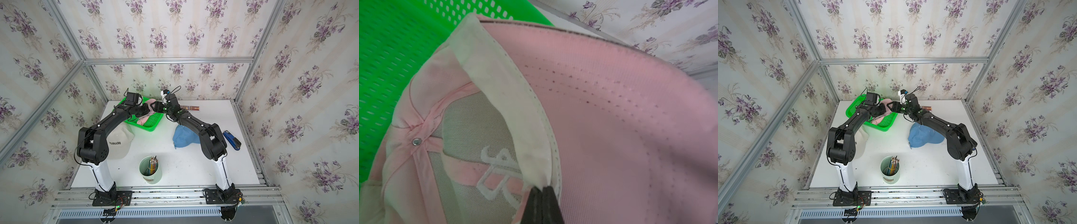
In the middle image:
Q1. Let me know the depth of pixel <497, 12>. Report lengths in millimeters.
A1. 170 millimeters.

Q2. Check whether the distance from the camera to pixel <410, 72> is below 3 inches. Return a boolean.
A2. False

